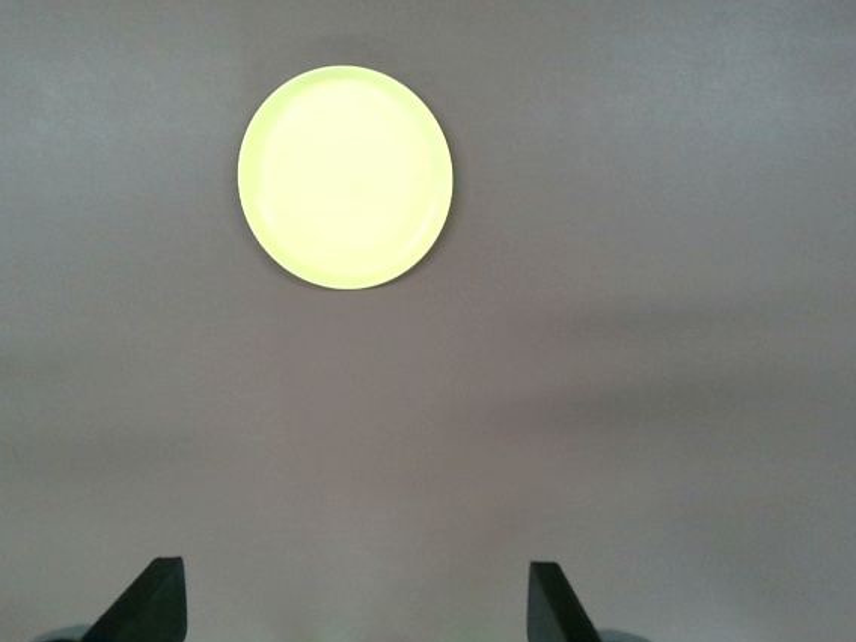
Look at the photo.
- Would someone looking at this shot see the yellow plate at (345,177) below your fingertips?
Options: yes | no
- no
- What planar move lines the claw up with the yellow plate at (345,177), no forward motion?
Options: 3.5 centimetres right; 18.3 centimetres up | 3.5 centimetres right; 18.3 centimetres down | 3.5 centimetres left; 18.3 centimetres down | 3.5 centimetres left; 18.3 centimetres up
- 3.5 centimetres left; 18.3 centimetres up
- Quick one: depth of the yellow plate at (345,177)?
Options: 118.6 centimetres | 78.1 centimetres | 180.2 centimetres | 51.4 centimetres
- 51.4 centimetres
